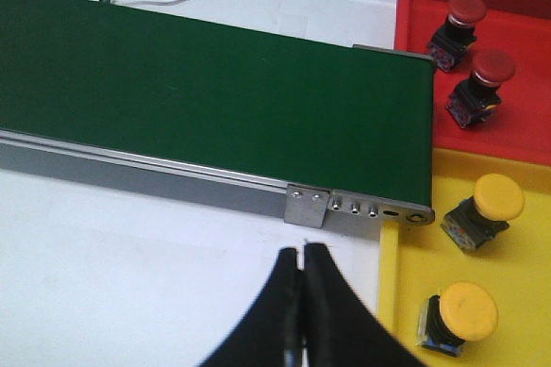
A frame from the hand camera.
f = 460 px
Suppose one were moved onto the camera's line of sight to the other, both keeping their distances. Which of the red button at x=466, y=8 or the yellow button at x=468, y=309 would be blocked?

The red button.

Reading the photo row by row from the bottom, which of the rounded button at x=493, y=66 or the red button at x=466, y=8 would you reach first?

The rounded button.

